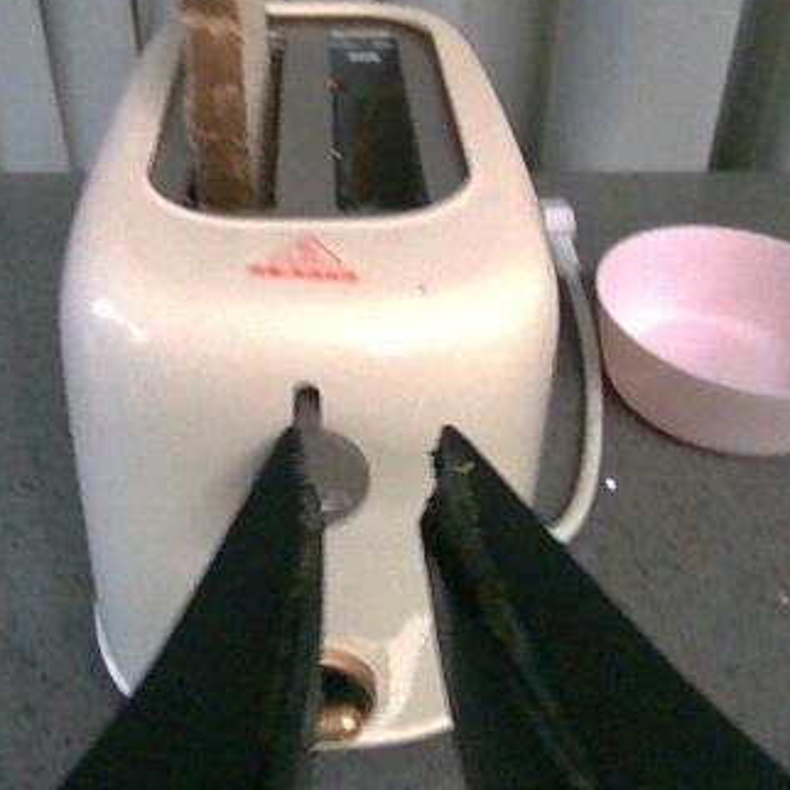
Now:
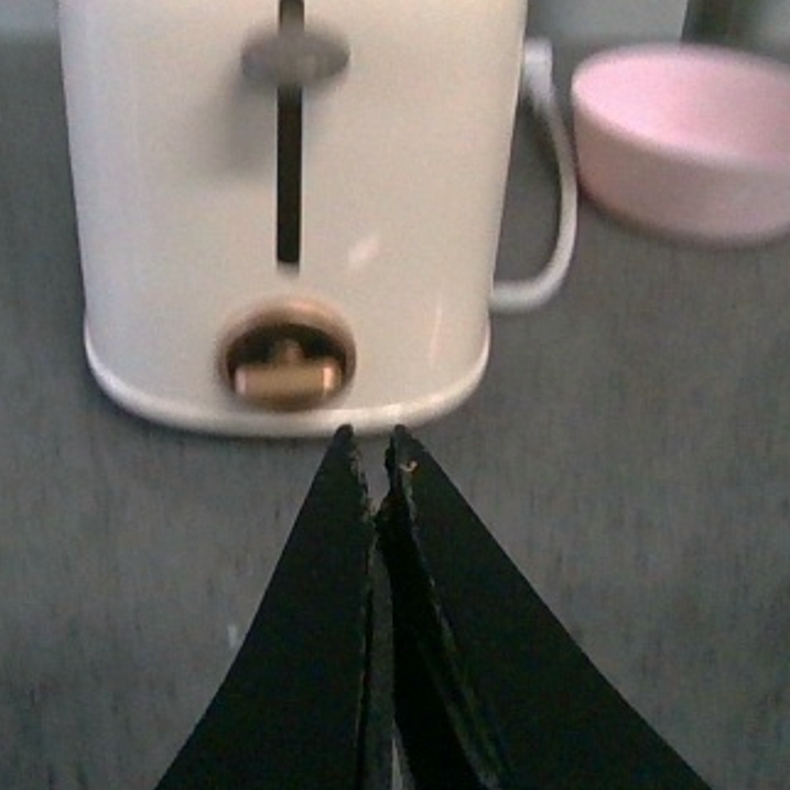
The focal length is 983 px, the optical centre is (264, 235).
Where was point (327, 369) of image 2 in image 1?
[345, 715]
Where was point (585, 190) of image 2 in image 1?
[611, 385]
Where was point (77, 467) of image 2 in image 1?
hidden
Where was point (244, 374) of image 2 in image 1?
hidden
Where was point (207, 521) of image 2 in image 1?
out of view
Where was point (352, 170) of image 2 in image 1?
[370, 533]
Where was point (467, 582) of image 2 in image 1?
on the gripper
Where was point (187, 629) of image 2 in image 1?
out of view
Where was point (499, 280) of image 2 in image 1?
hidden
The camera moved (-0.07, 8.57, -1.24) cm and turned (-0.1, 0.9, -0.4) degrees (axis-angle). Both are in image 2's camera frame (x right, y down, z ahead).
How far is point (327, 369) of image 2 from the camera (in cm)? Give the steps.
Match in image 1: (345, 715)
Lens distortion: small
Corrected for the turn = (345, 715) rotated by (0.1, -0.9, 0.4) degrees = (326, 713)
Disparity in y = 713 - 369 = 344 px
Pixels from centre = 713 - 235 = 478 px
Depth = (focal length * move down - pixels from centre * move ahead) / disparity = (983 * 8.57 - 478 * (-1.24)) / 344 = (8424.31 - (-592.72)) / 344 = 9017.03 / 344 = 26.2 cm
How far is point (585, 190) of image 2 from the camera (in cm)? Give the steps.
Match in image 1: (611, 385)
Lens distortion: small
Corrected for the turn = (611, 385) rotated by (0.1, -0.9, 0.4) degrees = (593, 385)
Disparity in y = 385 - 190 = 195 px
Pixels from centre = 385 - 235 = 150 px
Depth = (focal length * move down - pixels from centre * move ahead) / disparity = (983 * 8.57 - 150 * (-1.24)) / 195 = (8424.31 - (-186)) / 195 = 8610.31 / 195 = 44.2 cm
